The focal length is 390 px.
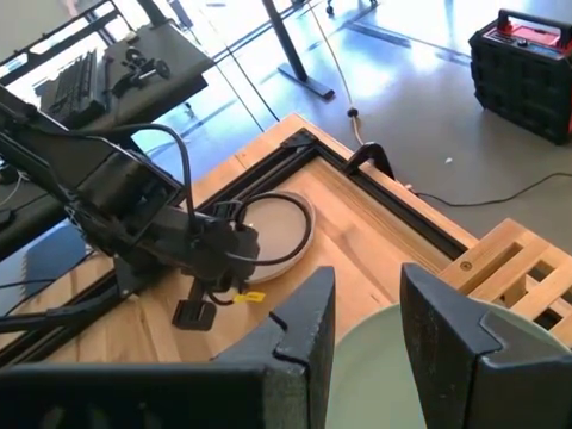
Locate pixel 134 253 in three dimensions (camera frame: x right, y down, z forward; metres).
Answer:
(-0.259, 0.067, 0.698)

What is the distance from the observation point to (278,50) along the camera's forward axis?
3.347 meters

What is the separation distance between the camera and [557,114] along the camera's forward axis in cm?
142.1

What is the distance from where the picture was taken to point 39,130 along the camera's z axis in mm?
414

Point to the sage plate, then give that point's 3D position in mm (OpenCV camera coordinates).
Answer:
(373,372), at (64, 114, 273)

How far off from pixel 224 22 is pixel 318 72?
106.8 cm

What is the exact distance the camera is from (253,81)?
3.205 metres

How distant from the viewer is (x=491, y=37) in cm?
153.9

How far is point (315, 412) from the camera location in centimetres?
6.9

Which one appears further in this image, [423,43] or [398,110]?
[423,43]

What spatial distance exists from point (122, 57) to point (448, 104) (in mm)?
1579

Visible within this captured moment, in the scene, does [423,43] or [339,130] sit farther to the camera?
[423,43]

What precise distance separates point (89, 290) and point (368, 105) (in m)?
1.952

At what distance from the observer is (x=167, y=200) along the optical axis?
0.425 metres

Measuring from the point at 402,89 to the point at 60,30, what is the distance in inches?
93.20

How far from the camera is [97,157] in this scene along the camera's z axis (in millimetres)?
409

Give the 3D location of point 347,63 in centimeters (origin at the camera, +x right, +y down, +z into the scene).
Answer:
(44.8, -108.7, 275.3)

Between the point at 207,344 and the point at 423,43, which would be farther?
the point at 423,43
